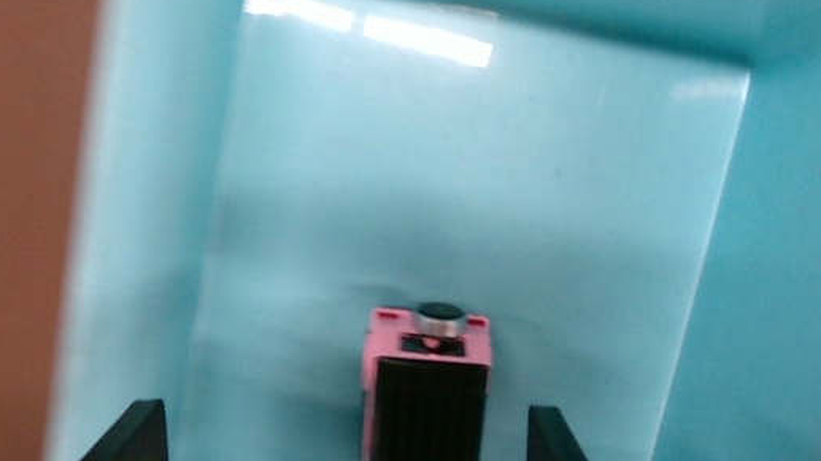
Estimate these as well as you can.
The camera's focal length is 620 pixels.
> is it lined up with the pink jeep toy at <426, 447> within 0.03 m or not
No
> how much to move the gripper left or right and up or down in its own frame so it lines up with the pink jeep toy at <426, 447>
Right by 0.9 in and down by 1.7 in
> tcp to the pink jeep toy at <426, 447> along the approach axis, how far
2.5 in
